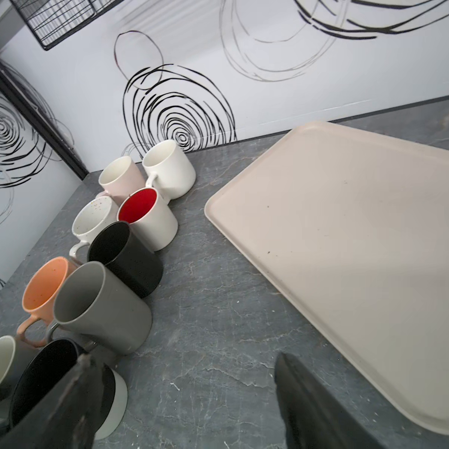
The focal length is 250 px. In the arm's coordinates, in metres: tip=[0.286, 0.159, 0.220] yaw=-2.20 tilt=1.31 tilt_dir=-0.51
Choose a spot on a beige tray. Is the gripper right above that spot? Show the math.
Beige tray: pixel (400, 237)
Where the gripper would land: (286, 445)
Offset right in the image ≈ 0.179 m
Offset up in the image ≈ 0.161 m
Image right, in the arm's axes = (cos(yaw), sin(yaw)) = (cos(-2.20), sin(-2.20)) = (-0.589, -0.808)
Image up, in the arm's axes = (-sin(yaw), cos(yaw)) = (0.808, -0.589)
Move = offset right × image right + offset up × image up = 0.179 × (-0.589, -0.808) + 0.161 × (0.808, -0.589) = (0.025, -0.239) m
Target = tip + move = (0.286, 0.159) + (0.025, -0.239) = (0.311, -0.080) m
Length of the move = √(0.025² + (-0.239)²) = 0.240 m
Lined up (within 0.02 m)? 0.240 ≥ 0.02, so no
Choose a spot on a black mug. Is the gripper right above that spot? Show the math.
Black mug: pixel (141, 267)
Where the gripper would land: (286, 445)
Offset right in the image ≈ -0.150 m
Offset up in the image ≈ 0.201 m
Image right, in the arm's axes = (cos(yaw), sin(yaw)) = (cos(-2.20), sin(-2.20)) = (-0.589, -0.808)
Image up, in the arm's axes = (-sin(yaw), cos(yaw)) = (0.808, -0.589)
Move = offset right × image right + offset up × image up = -0.150 × (-0.589, -0.808) + 0.201 × (0.808, -0.589) = (0.251, 0.003) m
Target = tip + move = (0.286, 0.159) + (0.251, 0.003) = (0.537, 0.162) m
Length of the move = √(0.251² + 0.003²) = 0.251 m
Lined up (within 0.02 m)? 0.251 ≥ 0.02, so no
